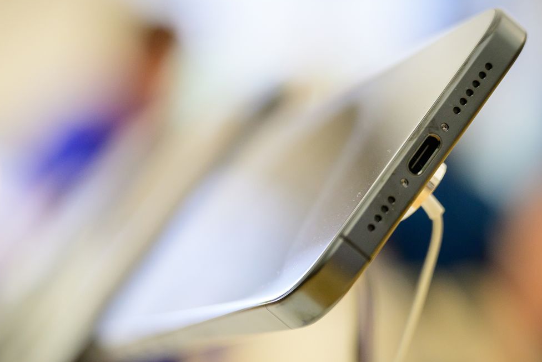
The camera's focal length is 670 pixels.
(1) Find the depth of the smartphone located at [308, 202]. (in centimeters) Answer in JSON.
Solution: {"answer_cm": 16.2}
